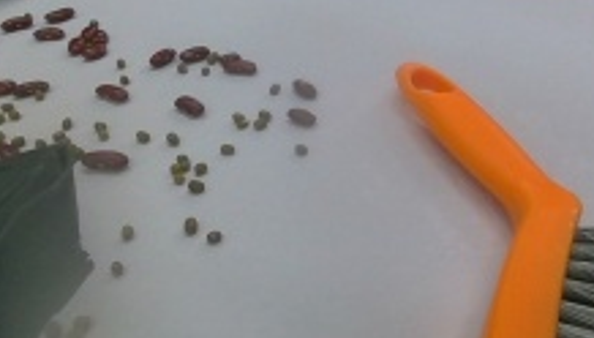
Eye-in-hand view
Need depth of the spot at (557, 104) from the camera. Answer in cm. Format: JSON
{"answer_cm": 26.3}
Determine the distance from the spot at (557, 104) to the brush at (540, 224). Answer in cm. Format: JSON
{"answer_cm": 10.2}
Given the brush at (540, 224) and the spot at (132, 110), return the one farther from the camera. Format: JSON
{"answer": "spot at (132, 110)"}
